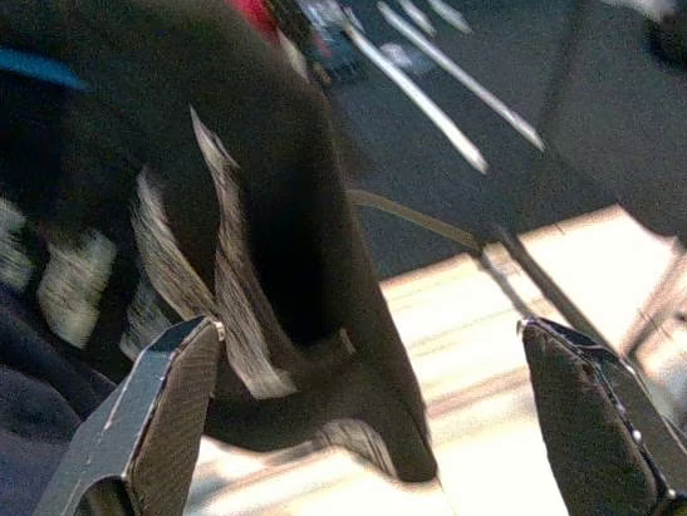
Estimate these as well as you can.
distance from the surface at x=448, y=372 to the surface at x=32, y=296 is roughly 76.3 centimeters
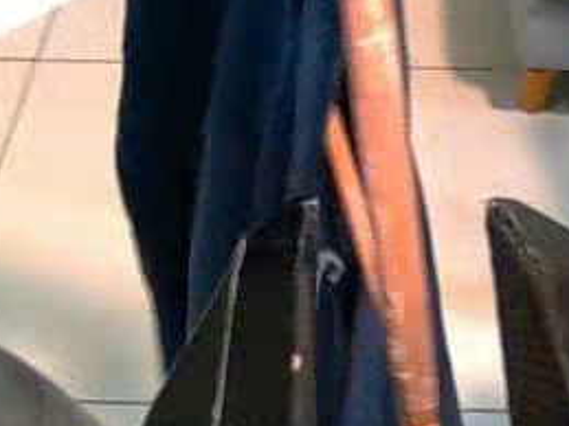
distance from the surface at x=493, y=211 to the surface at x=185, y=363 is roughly 4.3 centimeters
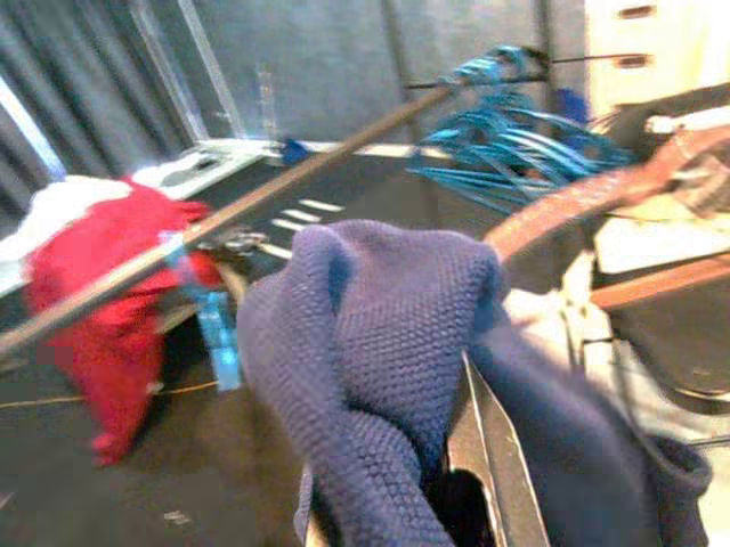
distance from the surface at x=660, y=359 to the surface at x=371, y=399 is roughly 98.2 centimeters
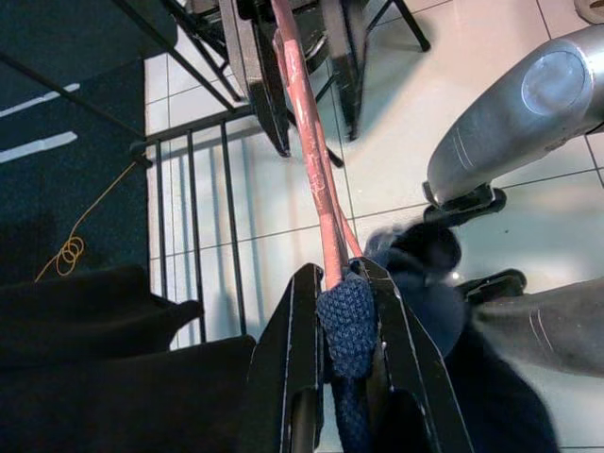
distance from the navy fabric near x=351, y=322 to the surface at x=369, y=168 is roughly 87.1 centimeters
